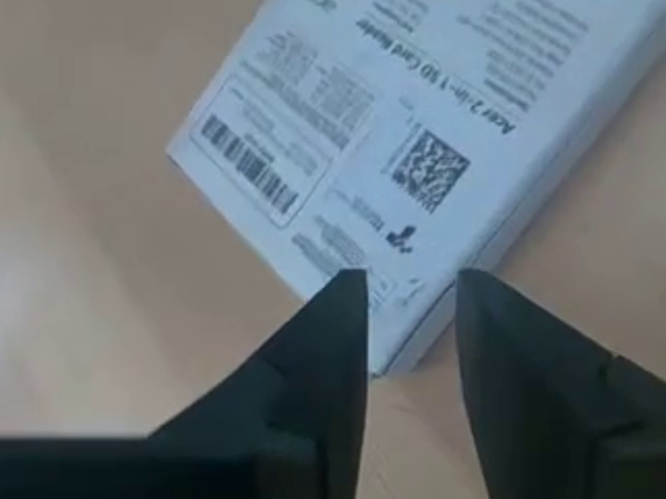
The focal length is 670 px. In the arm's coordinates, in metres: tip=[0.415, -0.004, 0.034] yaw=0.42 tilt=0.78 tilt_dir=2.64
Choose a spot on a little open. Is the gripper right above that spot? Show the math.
Little open: pixel (410, 311)
Going straight down, the gripper lands at: (498, 319)
Error right in the image ≈ -0.012 m
Error up in the image ≈ 0.001 m
Image right, in the arm's axes = (cos(yaw), sin(yaw)) = (cos(0.42), sin(0.42)) = (0.913, 0.408)
Image up, in the arm's axes = (-sin(yaw), cos(yaw)) = (-0.408, 0.913)
Move = error right × image right + error up × image up = -0.012 × (0.913, 0.408) + 0.001 × (-0.408, 0.913) = (-0.011, -0.004) m
New position = tip + move = (0.415, -0.004) + (-0.011, -0.004) = (0.404, -0.008) m
Length of the move = √((-0.011)² + (-0.004)²) = 0.012 m
Lined up (within 0.02 m)? 0.012 < 0.02, so yes
